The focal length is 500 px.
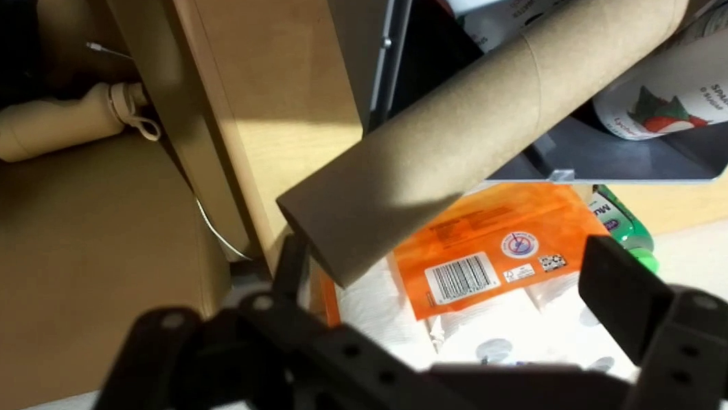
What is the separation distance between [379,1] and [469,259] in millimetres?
342

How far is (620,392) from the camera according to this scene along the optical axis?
9.2 centimetres

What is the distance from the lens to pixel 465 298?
0.488 meters

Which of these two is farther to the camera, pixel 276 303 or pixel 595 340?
pixel 595 340

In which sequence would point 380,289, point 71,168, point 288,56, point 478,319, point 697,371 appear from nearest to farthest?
1. point 697,371
2. point 478,319
3. point 380,289
4. point 288,56
5. point 71,168

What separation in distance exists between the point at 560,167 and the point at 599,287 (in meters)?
0.142

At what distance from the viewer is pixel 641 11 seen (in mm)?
234

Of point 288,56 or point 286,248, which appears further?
point 288,56

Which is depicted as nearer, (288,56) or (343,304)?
(343,304)

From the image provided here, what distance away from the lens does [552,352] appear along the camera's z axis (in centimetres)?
53.0

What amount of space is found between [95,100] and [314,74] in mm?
467

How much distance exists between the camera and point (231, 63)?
22.84 inches

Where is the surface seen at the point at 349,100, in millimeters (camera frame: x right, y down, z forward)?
(-19, -133, 639)

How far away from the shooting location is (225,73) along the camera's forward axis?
1.926 feet

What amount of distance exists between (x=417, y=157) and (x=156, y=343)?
5.00 inches

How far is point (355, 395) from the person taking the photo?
0.270ft

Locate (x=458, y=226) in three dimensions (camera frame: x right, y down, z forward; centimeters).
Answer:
(10.2, 2.3, 55.0)

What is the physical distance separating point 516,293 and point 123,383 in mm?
437

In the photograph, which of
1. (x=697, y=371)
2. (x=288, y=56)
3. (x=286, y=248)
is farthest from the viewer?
(x=288, y=56)

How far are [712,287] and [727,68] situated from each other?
75.3 cm

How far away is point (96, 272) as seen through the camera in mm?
750

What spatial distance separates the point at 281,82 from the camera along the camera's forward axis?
1.988ft

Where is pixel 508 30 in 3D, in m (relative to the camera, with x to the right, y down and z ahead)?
(0.088, -0.107, 0.309)
